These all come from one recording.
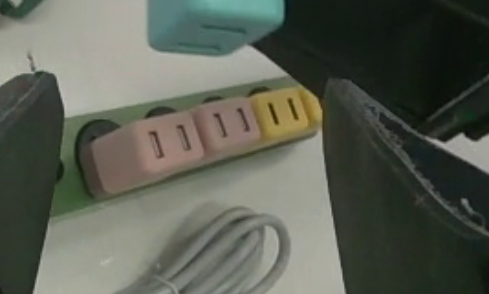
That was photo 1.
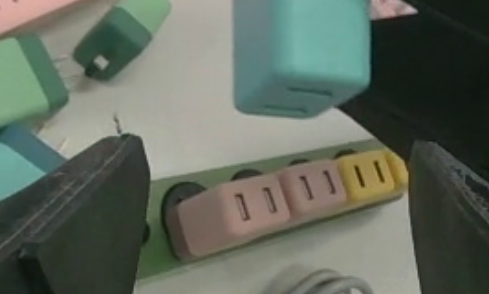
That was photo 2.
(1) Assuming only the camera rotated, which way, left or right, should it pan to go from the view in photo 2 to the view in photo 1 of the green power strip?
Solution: right
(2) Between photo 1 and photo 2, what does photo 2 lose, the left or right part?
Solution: right
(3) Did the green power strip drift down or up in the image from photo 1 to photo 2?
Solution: down
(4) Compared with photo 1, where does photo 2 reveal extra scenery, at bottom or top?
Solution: top
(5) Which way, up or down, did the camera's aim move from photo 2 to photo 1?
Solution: down
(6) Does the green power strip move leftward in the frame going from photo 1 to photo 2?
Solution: no
